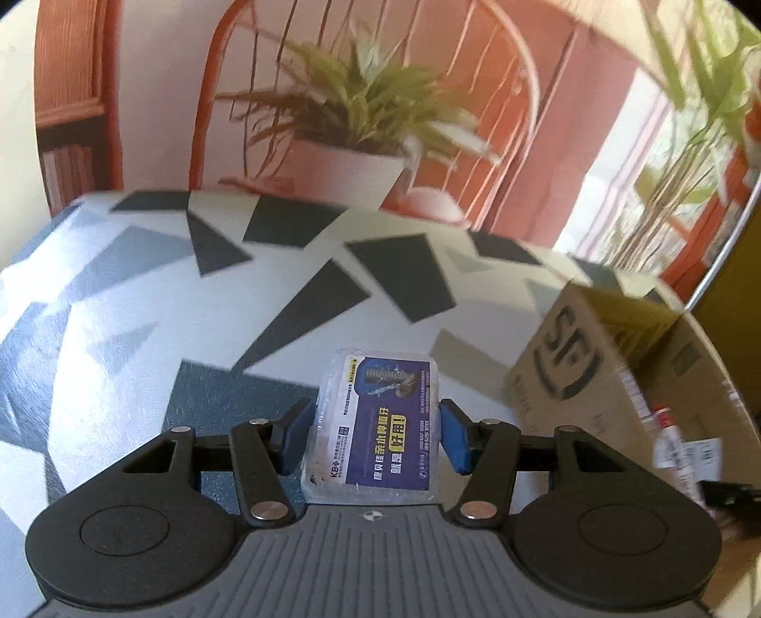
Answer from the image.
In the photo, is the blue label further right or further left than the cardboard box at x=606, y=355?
left
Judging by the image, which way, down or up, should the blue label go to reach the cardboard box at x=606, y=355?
up
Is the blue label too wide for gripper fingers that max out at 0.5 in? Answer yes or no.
yes
